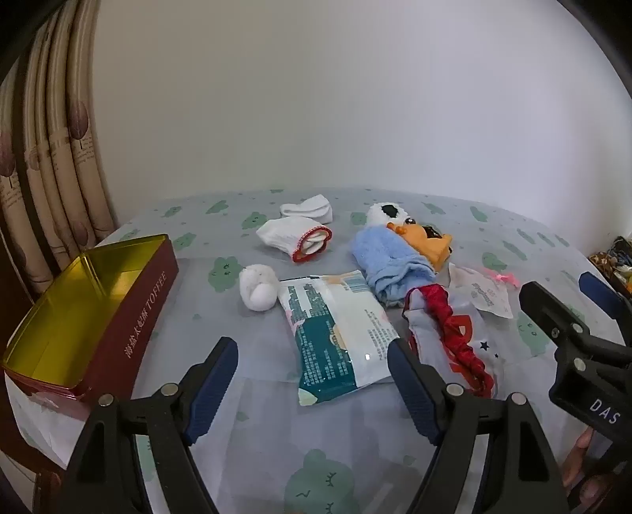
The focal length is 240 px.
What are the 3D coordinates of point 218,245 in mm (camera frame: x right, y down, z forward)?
(-143, -40, 352)

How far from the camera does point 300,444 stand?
0.422ft

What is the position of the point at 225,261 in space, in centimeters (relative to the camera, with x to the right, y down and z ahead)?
(-11.6, -1.3, 31.3)

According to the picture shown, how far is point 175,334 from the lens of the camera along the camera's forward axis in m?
0.203

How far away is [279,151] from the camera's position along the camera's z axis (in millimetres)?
499

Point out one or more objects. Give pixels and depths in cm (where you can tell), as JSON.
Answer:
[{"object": "bed", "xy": [395, 454], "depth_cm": 11.8}, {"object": "toffee tin", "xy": [99, 316]}]

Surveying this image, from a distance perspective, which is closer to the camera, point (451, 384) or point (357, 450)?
point (451, 384)

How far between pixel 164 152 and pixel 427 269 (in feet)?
2.183

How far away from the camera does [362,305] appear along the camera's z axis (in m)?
0.202

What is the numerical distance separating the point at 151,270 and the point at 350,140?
18.06 inches

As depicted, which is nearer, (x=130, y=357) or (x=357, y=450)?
(x=357, y=450)

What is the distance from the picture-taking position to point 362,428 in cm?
13.7

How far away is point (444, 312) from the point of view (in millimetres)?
168

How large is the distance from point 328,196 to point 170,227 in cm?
34.0

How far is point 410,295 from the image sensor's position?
189 mm

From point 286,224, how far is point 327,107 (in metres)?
0.314

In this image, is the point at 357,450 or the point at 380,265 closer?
the point at 357,450

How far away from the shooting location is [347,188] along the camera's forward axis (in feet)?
1.759
